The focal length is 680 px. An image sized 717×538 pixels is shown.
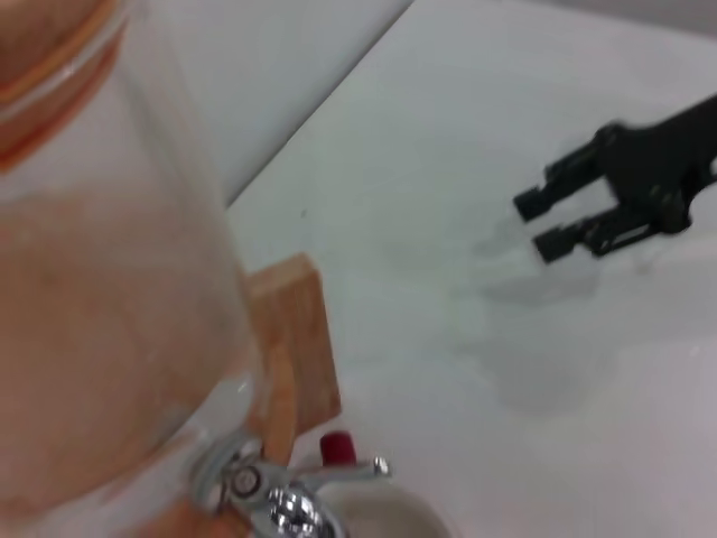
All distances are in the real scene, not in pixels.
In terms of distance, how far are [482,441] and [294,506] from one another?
18.1cm

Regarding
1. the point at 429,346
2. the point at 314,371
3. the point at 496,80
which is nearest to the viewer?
the point at 314,371

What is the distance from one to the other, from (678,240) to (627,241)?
0.407 feet

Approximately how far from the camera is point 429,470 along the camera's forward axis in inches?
14.88

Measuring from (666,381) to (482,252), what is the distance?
140 mm

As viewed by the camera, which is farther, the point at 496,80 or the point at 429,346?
the point at 496,80

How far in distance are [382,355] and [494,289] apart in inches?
3.52

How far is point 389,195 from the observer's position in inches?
20.29

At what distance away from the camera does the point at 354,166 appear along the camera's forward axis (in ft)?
1.766

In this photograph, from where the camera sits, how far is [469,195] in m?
0.508

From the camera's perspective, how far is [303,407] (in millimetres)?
369

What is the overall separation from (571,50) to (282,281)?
43.7 cm

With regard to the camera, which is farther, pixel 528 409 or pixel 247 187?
pixel 247 187

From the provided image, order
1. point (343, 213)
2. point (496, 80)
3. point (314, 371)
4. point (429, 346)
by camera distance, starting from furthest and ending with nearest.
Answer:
1. point (496, 80)
2. point (343, 213)
3. point (429, 346)
4. point (314, 371)

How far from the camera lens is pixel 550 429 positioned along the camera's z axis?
38.7 centimetres

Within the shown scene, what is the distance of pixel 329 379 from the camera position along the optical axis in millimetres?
364

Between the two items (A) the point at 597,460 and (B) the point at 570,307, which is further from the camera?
(B) the point at 570,307

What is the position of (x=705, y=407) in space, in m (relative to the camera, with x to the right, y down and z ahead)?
(0.201, 0.076, 0.389)

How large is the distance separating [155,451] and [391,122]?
395 millimetres

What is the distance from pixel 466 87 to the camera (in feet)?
1.930

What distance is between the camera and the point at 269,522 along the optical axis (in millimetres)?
231

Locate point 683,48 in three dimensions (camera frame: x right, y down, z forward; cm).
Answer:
(29.1, -19.5, 60.0)

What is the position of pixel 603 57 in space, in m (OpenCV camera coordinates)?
(0.220, -0.188, 0.600)
